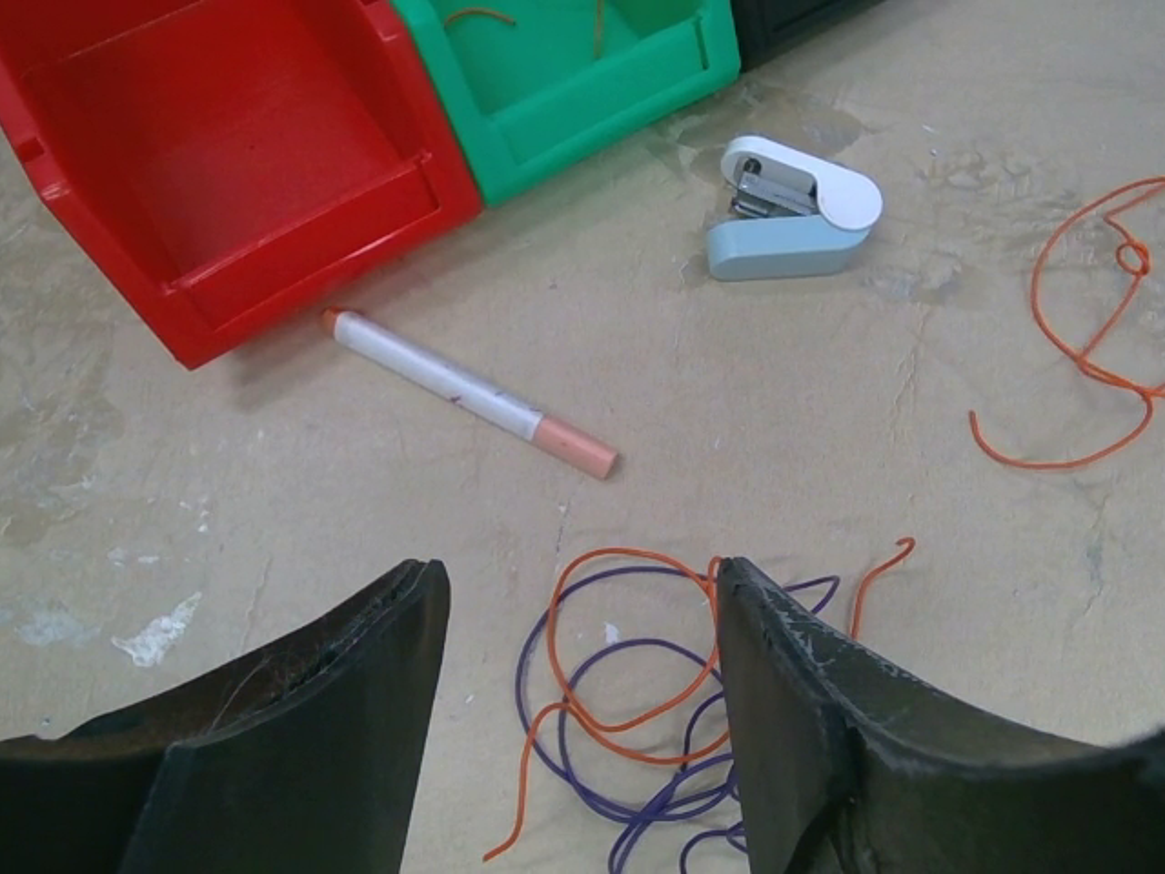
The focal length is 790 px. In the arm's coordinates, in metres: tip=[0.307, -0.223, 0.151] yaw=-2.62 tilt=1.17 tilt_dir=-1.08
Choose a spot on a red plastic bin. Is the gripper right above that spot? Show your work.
Red plastic bin: at (224, 126)
Going straight down, the gripper lands at: (568, 642)
Error right in the picture ~ -0.147 m
Error up in the picture ~ 0.206 m
Picture right, in the arm's axes = (cos(yaw), sin(yaw)) = (cos(-2.62), sin(-2.62)) = (-0.867, -0.498)
Picture up, in the arm's axes = (-sin(yaw), cos(yaw)) = (0.498, -0.867)
Move = error right * picture right + error up * picture up = -0.147 * (-0.867, -0.498) + 0.206 * (0.498, -0.867) = (0.230, -0.105) m
Goal = tip + move = (0.307, -0.223) + (0.230, -0.105) = (0.537, -0.328) m
Length of the move = sqrt(0.230**2 + (-0.105)**2) = 0.253 m
Lined up (within 0.02 m)? 0.253 >= 0.02, so no
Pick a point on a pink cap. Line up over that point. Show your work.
Pink cap: at (561, 441)
Going straight down, the gripper lands at: (568, 642)
Error right in the picture ~ -0.004 m
Error up in the picture ~ 0.071 m
Picture right, in the arm's axes = (cos(yaw), sin(yaw)) = (cos(-2.62), sin(-2.62)) = (-0.867, -0.498)
Picture up, in the arm's axes = (-sin(yaw), cos(yaw)) = (0.498, -0.867)
Move = error right * picture right + error up * picture up = -0.004 * (-0.867, -0.498) + 0.071 * (0.498, -0.867) = (0.039, -0.060) m
Goal = tip + move = (0.307, -0.223) + (0.039, -0.060) = (0.346, -0.283) m
Length of the move = sqrt(0.039**2 + (-0.060)**2) = 0.072 m
Lined up to begin with (within 0.02 m)? 0.072 >= 0.02, so no
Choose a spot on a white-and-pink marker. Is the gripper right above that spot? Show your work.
White-and-pink marker: at (359, 335)
Going straight down, the gripper lands at: (568, 642)
Error right in the picture ~ -0.081 m
Error up in the picture ~ 0.110 m
Picture right, in the arm's axes = (cos(yaw), sin(yaw)) = (cos(-2.62), sin(-2.62)) = (-0.867, -0.498)
Picture up, in the arm's axes = (-sin(yaw), cos(yaw)) = (0.498, -0.867)
Move = error right * picture right + error up * picture up = -0.081 * (-0.867, -0.498) + 0.110 * (0.498, -0.867) = (0.125, -0.055) m
Goal = tip + move = (0.307, -0.223) + (0.125, -0.055) = (0.432, -0.278) m
Length of the move = sqrt(0.125**2 + (-0.055)**2) = 0.137 m
Lined up (within 0.02 m)? 0.137 >= 0.02, so no
